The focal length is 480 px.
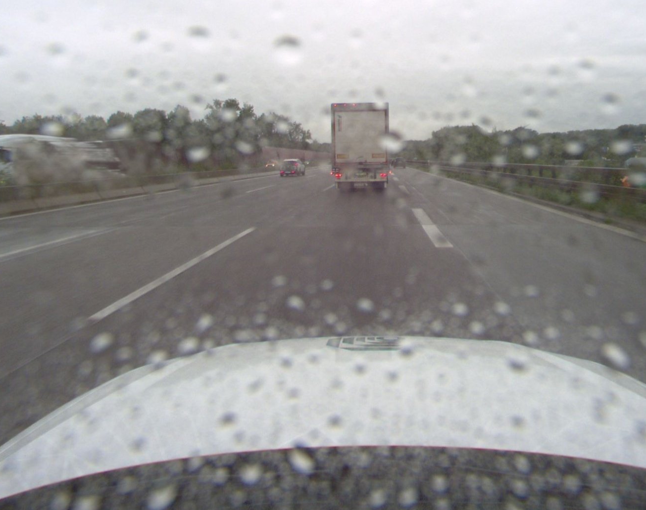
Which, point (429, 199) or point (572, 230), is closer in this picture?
point (572, 230)

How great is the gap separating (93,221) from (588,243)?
38.2 ft

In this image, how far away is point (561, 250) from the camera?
7445 millimetres

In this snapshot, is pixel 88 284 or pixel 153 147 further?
pixel 153 147

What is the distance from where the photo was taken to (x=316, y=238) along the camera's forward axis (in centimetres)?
922

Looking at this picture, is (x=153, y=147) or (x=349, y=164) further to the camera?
(x=153, y=147)

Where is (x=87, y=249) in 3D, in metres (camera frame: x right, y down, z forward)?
(-4.06, -0.16, 8.88)

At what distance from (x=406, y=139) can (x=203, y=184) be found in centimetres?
1490

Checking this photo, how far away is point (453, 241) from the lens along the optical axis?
8446 millimetres

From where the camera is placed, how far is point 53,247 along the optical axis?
357 inches

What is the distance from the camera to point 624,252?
716cm

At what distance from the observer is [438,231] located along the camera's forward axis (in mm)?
9659

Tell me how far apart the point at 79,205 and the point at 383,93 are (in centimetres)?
1228

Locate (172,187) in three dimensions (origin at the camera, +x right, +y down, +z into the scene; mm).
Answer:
(-7864, -3650, 25920)

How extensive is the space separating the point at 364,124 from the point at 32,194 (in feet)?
40.0

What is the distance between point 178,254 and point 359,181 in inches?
516

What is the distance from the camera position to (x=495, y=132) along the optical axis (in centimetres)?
5498

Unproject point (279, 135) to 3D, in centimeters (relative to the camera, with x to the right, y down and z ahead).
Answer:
(-181, -502, 1998)

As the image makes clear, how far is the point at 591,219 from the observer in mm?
10703

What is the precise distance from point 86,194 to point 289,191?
27.5ft

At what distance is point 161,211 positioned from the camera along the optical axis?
14860 mm

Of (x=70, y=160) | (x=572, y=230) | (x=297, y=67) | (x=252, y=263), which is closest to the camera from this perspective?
(x=252, y=263)

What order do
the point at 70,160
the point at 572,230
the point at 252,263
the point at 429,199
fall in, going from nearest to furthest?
the point at 252,263, the point at 572,230, the point at 429,199, the point at 70,160
